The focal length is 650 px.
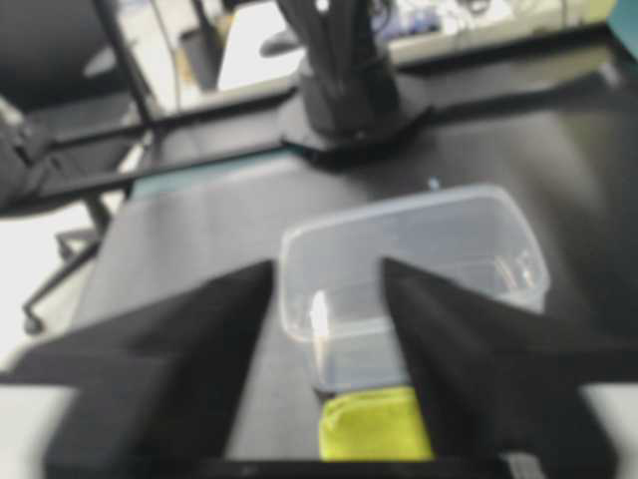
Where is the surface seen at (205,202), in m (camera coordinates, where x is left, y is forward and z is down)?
(0.131, 0.776, -0.056)

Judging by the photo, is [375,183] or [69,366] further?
[375,183]

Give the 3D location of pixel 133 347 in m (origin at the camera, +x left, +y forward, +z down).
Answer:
(0.025, 0.088, 0.014)

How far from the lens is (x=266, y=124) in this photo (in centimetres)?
89.6

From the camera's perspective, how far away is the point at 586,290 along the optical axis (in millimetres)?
546

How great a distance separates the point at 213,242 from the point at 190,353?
62.7cm

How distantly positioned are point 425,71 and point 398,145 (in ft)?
0.61

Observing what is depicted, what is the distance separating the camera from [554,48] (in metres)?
0.88

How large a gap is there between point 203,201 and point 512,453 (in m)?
0.72

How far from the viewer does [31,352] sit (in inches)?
3.37

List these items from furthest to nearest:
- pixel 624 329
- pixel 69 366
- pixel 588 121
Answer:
1. pixel 588 121
2. pixel 624 329
3. pixel 69 366

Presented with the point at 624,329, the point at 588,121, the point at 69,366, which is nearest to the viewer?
the point at 69,366

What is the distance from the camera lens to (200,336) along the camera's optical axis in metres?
0.10

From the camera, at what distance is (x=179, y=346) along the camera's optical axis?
9.1cm

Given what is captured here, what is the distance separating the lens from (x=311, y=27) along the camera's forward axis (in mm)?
690

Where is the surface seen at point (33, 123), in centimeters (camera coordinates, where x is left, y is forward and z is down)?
(43.3, 99.5, -19.2)

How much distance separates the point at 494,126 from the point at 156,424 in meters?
0.74

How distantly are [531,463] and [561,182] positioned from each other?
0.63 metres

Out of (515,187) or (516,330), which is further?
(515,187)

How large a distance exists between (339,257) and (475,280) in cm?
12.1

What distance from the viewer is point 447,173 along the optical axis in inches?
28.11

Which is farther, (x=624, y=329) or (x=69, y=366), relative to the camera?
(x=624, y=329)

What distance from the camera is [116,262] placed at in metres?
0.73
